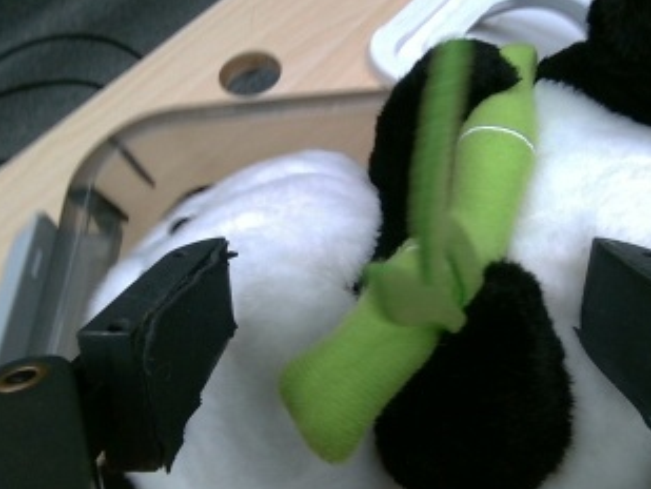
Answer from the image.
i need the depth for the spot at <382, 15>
I'd estimate 37.7 cm.

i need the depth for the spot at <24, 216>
I'd estimate 32.7 cm.

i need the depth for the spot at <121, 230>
I'd estimate 18.3 cm.

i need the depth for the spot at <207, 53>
I'd estimate 37.9 cm.

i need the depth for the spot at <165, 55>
I'd estimate 38.4 cm.

